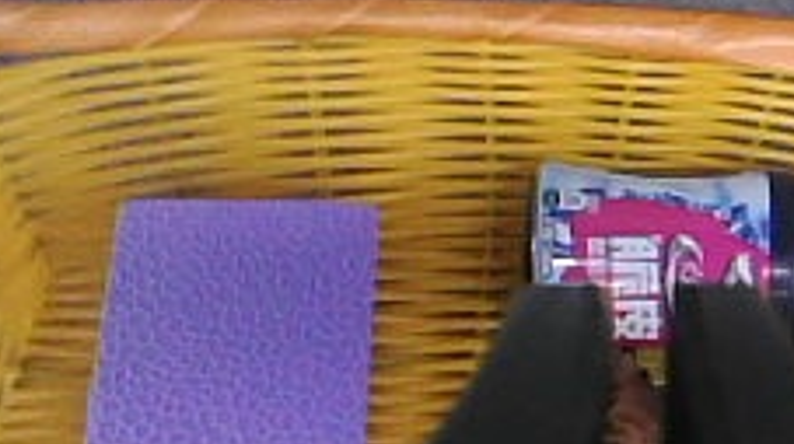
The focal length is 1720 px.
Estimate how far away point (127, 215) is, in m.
0.403
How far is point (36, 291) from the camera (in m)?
0.453
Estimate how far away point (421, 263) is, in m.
0.468
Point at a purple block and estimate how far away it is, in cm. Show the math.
Location: (239, 309)
Endpoints: (99, 353), (368, 368)
Size in the image = sqrt((368 - 99)^2 + (368 - 353)^2) = 269 px
Physical size ≈ 5.9 cm
Distance from the camera = focal length * physical size / size in the image = 1720 * 5.9 / 269 = 37.7 cm
